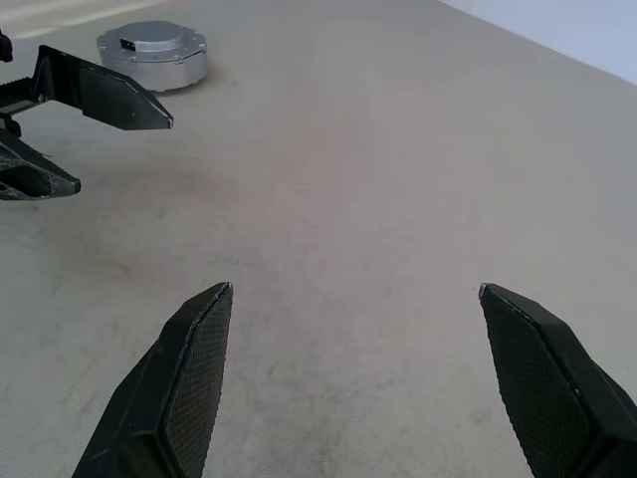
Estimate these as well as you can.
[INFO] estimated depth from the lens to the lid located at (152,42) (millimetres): 339
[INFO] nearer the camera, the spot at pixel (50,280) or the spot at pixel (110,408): spot at pixel (110,408)
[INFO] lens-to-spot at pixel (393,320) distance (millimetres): 193
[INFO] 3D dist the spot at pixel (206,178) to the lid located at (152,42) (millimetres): 165
